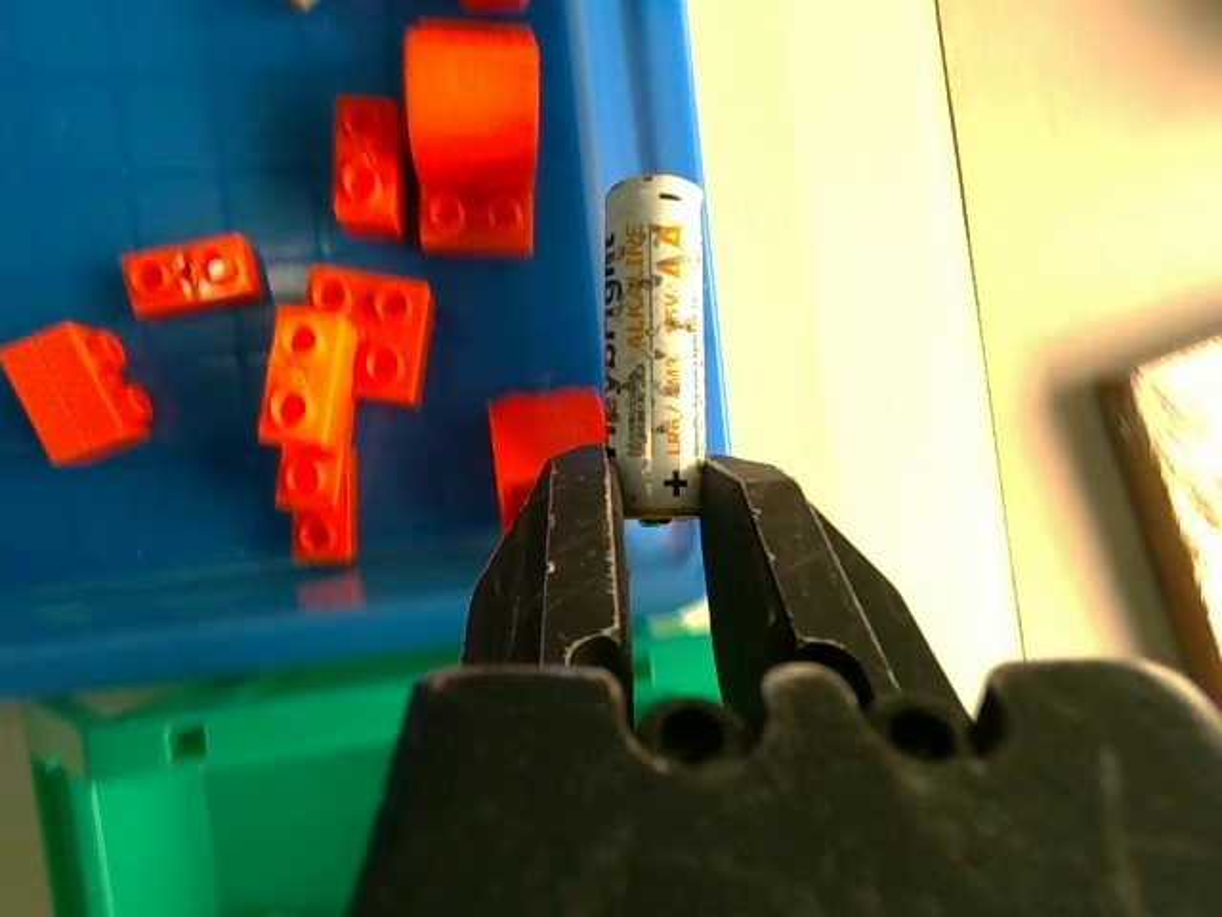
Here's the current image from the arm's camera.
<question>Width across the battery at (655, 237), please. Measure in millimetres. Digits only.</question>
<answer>14</answer>
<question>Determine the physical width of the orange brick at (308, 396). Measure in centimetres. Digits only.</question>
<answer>1.9</answer>
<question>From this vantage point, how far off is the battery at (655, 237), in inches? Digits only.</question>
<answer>4.3</answer>
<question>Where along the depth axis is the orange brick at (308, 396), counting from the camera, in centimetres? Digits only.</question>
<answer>17.7</answer>
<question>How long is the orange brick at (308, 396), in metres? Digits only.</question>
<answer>0.032</answer>
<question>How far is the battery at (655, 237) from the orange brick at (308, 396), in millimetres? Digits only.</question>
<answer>104</answer>
